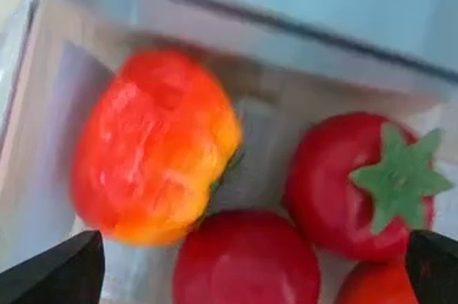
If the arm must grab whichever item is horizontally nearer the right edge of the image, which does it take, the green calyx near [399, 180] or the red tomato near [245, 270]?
the green calyx

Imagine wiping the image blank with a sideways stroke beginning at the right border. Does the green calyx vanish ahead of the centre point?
yes

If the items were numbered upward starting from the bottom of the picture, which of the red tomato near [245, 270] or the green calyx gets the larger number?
the green calyx

